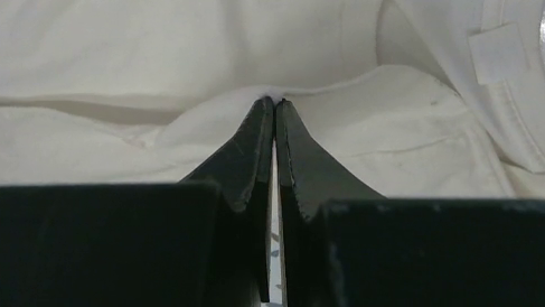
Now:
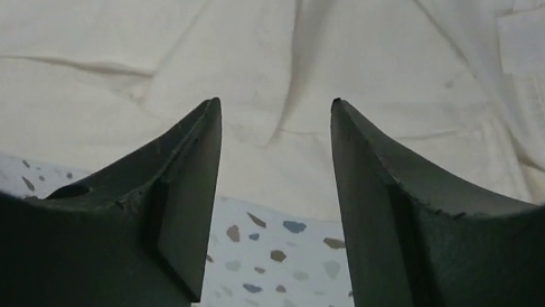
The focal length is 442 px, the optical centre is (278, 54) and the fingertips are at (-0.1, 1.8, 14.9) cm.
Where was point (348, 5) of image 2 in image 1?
[345, 35]
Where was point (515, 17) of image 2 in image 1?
[483, 35]
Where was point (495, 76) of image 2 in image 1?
[472, 87]
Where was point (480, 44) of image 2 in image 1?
[457, 60]
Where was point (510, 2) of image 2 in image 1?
[478, 23]
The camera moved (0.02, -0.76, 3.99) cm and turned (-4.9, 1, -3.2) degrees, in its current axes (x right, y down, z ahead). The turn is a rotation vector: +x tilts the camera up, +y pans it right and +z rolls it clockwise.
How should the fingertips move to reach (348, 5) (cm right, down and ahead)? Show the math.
Same point in image 1: (345, 35)
Lens distortion: small
Corrected for the turn = (345, 35) rotated by (4.9, -1, 3.2) degrees = (340, 1)
Parallax in x = 340 − 348 = -8 px, too small to triangulate
Depth by eye ≈ 22.9 cm
Right of the camera = (x − centre x) × depth / focal length = (348 − 278) × 22.9 / 442 = 3.6 cm
Down from the camera = (y − centre y) × depth / focal length = (5 − 54) × 22.9 / 442 = -2.5 cm
From the fingertips = (right, down, depth) − fingertips = (3.6, -2.5, 22.9) − (-0.1, 1.8, 14.9) = (3.7, -4.3, 8.0) cm
Is that point where the fingertips would close? no
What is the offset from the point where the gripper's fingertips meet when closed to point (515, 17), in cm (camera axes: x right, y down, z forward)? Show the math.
Same point in image 1: (483, 35)
Lens distortion: small
Corrected for the turn = (483, 35) rotated by (4.9, -1, 3.2) degrees = (477, 9)
Parallax in x = 477 − 515 = -38 px
Pixels from centre = 477 − 278 = 199 px
Depth = (focal length × move right − pixels from centre × move ahead) / parallax = (442 × 0.02 − 199 × 3.99) / (-38) = (8.84 − 794.01) / (-38) = -785.17 / (-38) = 20.7 cm
Right of the camera = (x − centre x) × depth / focal length = (515 − 278) × 20.7 / 442 = 11.1 cm
Down from the camera = (y − centre y) × depth / focal length = (17 − 54) × 20.7 / 442 = -1.7 cm
From the fingertips = (right, down, depth) − fingertips = (11.1, -1.7, 20.7) − (-0.1, 1.8, 14.9) = (11.2, -3.5, 5.8) cm
Is that point where the fingertips would close? no
